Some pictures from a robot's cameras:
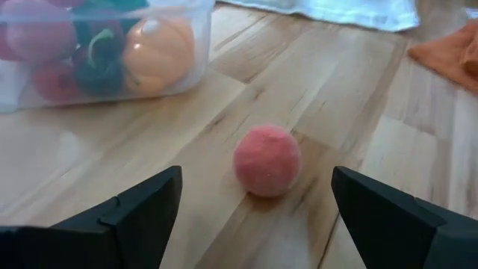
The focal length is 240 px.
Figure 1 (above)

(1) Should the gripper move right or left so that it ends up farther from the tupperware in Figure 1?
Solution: right
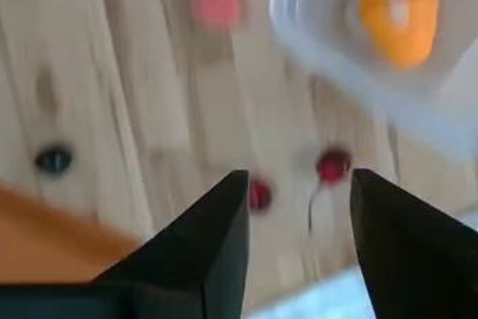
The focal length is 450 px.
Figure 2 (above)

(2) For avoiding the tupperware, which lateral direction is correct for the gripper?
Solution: left
